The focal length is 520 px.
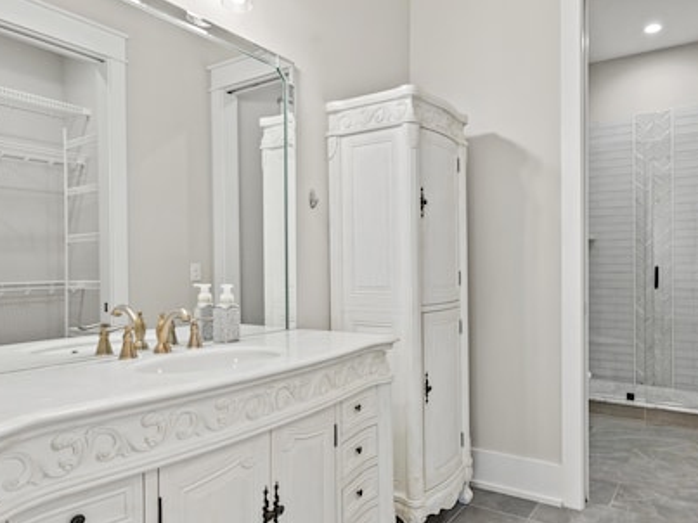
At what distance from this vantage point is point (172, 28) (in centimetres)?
178

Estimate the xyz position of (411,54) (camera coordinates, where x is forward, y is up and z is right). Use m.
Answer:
(2.90, 1.16, 0.36)

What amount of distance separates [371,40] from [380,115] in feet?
2.26

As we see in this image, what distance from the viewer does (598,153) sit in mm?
4122

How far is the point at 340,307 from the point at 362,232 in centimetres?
34

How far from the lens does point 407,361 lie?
2.08m

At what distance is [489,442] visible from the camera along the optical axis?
8.49ft

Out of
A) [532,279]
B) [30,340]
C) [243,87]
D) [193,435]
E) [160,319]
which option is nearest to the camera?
[193,435]

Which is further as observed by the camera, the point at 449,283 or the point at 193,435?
the point at 449,283

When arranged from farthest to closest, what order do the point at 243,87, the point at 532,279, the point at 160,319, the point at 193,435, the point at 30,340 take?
the point at 532,279 > the point at 243,87 > the point at 160,319 > the point at 30,340 > the point at 193,435

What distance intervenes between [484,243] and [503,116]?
0.65 m

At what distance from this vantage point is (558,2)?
2.38m

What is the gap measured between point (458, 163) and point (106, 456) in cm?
189

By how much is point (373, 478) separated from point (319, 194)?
3.91 ft

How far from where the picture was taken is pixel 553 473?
2.37 m

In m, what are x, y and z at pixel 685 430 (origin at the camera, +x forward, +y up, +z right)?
(3.24, -1.15, 2.29)

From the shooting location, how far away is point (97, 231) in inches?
61.6

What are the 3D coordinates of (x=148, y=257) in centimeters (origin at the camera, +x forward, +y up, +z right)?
(170, 1, -60)

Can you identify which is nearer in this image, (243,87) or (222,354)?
(222,354)

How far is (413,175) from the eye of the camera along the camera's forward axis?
205cm

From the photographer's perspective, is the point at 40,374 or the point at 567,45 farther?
the point at 567,45

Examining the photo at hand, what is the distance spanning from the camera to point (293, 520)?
1404 mm

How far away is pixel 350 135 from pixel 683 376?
128 inches
